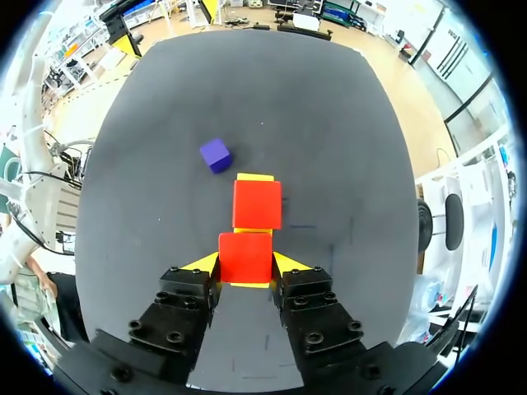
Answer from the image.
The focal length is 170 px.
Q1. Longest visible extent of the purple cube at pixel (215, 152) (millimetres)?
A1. Around 43 millimetres.

